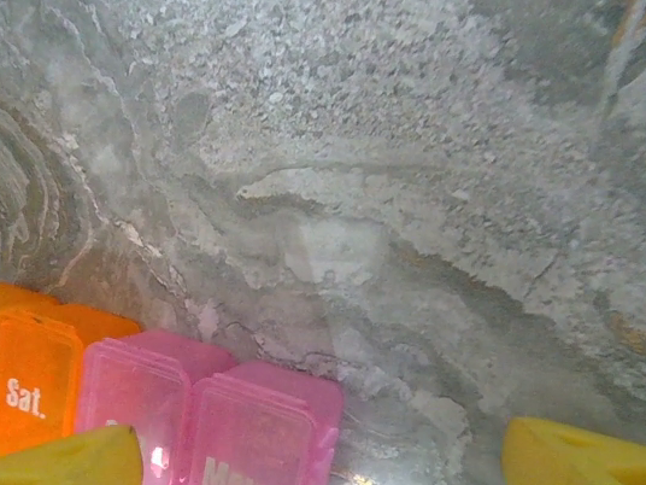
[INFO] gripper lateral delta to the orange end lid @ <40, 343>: 0.066 m to the left.
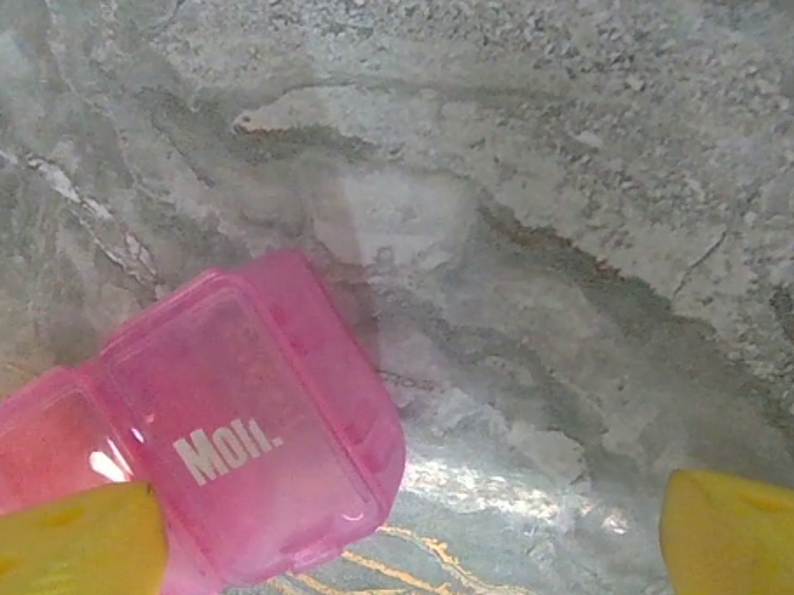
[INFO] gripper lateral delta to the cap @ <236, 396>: 0.023 m to the left.
